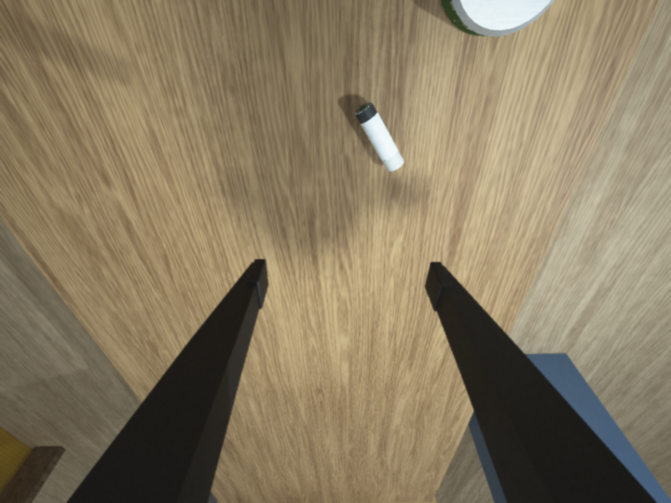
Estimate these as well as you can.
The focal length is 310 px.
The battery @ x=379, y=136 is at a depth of 11.3 inches.
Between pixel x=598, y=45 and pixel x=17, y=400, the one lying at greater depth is pixel x=17, y=400.
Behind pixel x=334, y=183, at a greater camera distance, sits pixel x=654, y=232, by 35.3 inches.
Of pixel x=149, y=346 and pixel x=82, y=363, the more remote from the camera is pixel x=82, y=363.
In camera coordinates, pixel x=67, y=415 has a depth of 82.1 inches.
